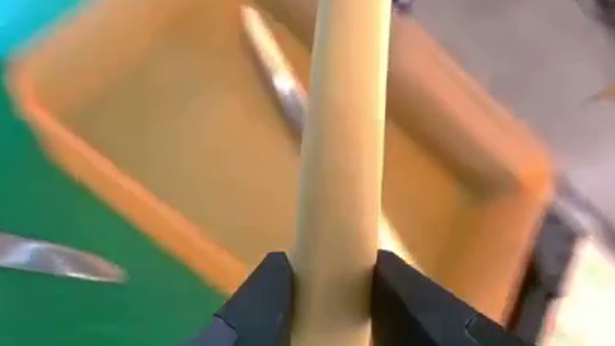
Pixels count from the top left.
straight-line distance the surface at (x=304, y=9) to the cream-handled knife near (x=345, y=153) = 25 cm
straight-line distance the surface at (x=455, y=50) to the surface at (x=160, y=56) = 165 cm
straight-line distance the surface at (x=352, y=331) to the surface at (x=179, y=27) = 26 cm
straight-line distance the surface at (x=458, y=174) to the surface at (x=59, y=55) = 26 cm
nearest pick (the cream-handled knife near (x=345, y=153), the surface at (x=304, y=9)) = the cream-handled knife near (x=345, y=153)
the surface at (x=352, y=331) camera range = 10 cm
